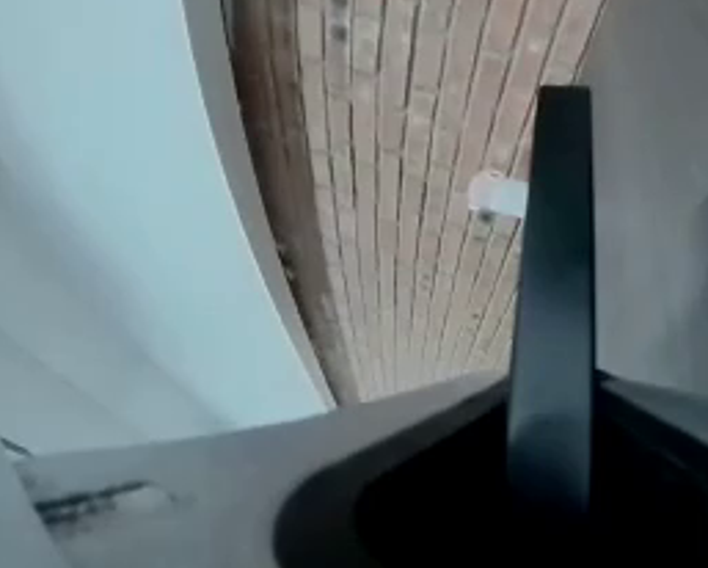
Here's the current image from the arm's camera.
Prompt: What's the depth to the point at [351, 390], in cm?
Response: 268 centimetres

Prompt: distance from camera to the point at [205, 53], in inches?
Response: 29 inches

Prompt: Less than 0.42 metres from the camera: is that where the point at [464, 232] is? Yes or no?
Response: no

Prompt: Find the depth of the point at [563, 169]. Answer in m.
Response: 0.09 metres

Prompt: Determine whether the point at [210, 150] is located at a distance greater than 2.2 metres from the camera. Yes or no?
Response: no

